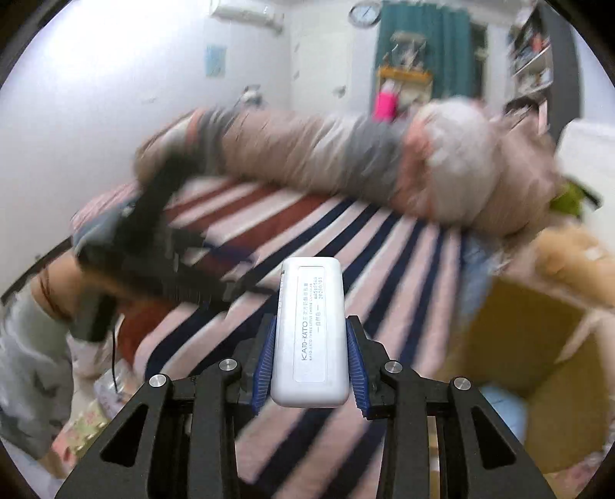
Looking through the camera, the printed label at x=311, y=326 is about 10.8 cm away.
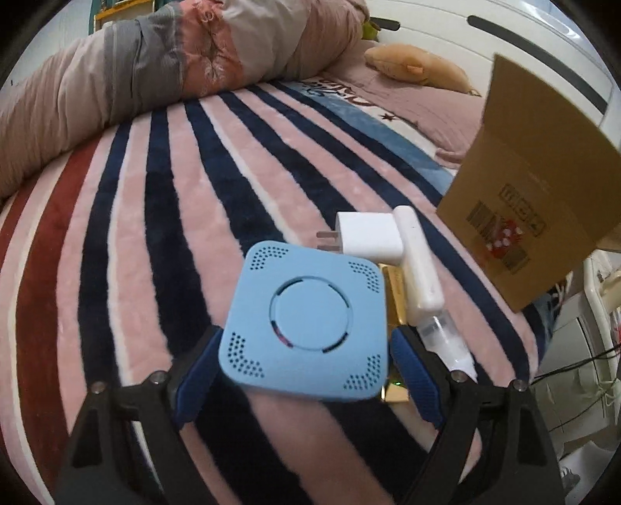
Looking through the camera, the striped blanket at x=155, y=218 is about 16.6 cm away.
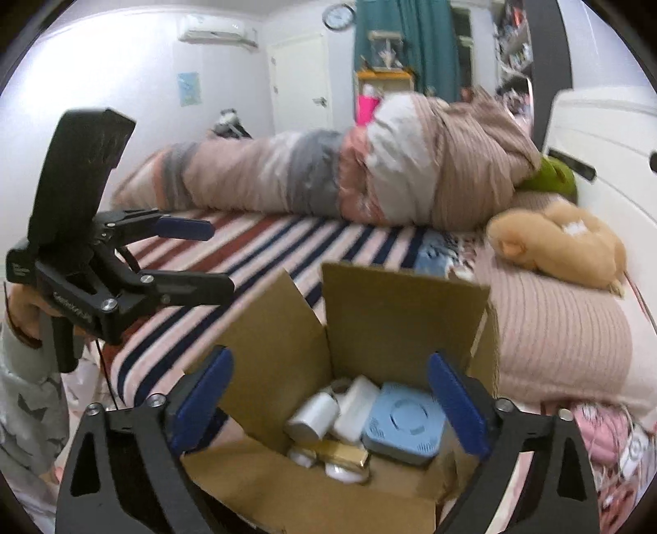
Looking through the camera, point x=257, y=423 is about 18.4 cm away.
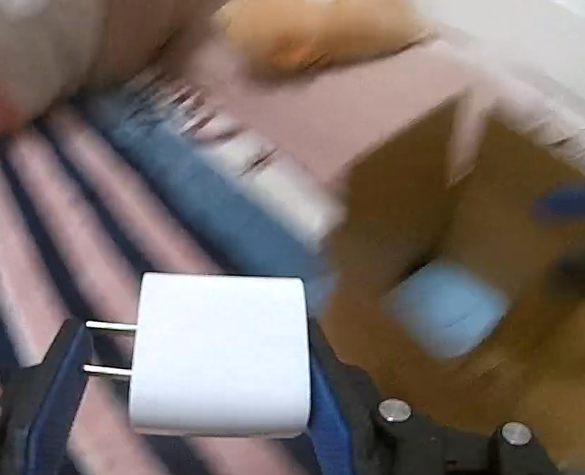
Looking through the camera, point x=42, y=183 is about 41.7 cm away.
